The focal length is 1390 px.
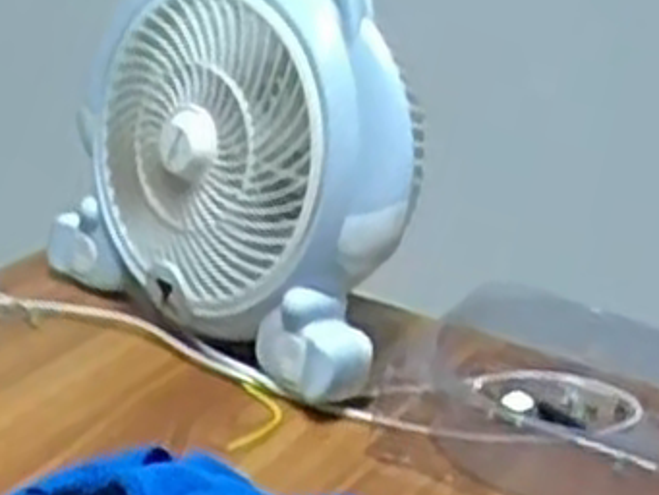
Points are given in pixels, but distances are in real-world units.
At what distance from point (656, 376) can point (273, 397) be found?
25.4 centimetres

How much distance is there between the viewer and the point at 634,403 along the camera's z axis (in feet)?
2.725

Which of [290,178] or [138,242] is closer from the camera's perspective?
[290,178]

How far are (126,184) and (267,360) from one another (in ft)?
0.523

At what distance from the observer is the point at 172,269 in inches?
33.15

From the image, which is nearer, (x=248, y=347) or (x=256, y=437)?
(x=256, y=437)

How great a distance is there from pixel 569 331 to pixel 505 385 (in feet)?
0.235

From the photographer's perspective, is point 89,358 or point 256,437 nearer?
point 256,437

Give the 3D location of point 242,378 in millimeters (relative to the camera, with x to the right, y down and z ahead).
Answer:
(-52, 78, 826)

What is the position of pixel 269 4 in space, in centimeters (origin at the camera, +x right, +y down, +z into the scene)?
(-3.5, -13.8, 81.2)

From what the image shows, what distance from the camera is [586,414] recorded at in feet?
2.727

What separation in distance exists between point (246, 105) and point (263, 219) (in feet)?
0.218

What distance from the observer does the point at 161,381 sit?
0.803 metres

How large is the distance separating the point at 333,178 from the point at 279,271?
0.212 feet

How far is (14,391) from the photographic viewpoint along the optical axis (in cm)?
77.5

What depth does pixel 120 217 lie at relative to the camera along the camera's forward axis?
893 millimetres

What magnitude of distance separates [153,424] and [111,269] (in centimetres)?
18.2

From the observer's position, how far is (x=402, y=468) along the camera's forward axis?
748 mm

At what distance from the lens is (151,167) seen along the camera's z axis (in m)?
0.856

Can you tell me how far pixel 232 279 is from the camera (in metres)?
0.826

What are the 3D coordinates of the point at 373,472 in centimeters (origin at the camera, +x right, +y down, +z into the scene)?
(2.4, 12.0, 74.1)
